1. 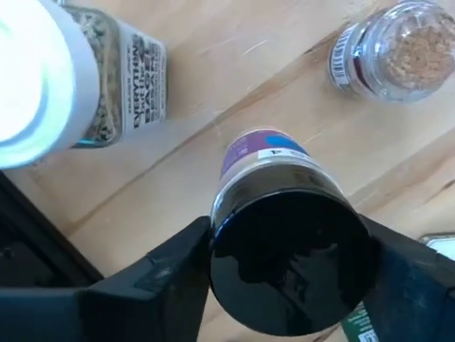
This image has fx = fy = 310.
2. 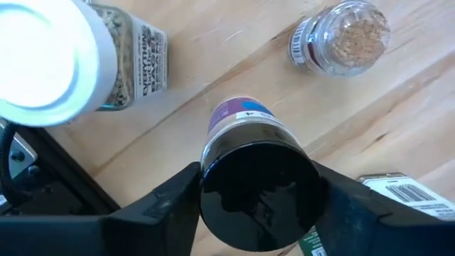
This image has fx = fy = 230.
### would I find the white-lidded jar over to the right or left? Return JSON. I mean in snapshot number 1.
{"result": "left"}

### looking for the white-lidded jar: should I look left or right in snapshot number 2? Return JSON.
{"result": "left"}

